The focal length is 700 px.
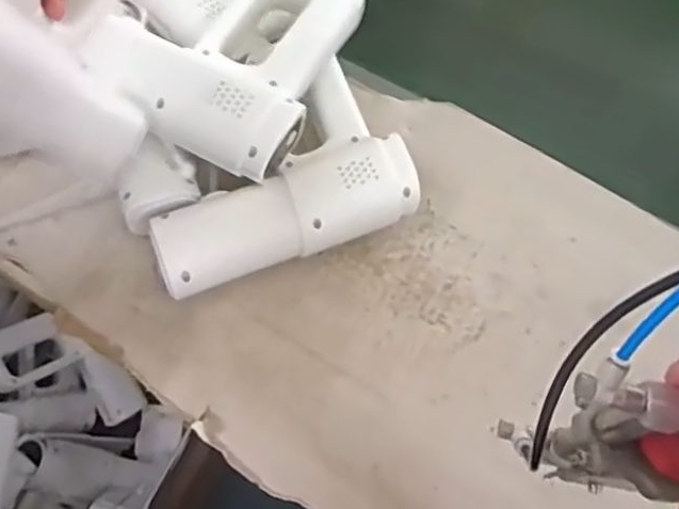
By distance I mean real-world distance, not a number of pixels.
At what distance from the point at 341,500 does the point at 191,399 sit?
126 millimetres

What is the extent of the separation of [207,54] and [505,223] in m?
0.28

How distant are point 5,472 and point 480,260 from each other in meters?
0.59

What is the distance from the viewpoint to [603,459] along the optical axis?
29.8 cm

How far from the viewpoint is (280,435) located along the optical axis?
512mm

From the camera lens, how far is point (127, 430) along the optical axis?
42.00 inches

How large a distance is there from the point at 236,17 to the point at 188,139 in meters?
0.12

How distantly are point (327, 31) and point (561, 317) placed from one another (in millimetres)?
291

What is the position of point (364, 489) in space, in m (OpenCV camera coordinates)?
(0.014, 0.159, 0.503)

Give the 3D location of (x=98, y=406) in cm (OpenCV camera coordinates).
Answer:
(-36.7, 22.4, 105.5)

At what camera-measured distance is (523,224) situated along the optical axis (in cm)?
60.1

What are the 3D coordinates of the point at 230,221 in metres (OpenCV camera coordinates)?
(-0.083, -0.026, 0.517)

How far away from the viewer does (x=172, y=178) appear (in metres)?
0.54

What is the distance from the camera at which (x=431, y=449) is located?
0.52 meters

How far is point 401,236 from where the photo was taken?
587 millimetres

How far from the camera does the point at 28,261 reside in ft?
1.80

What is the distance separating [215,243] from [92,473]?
0.58 m

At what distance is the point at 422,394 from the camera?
0.53 meters
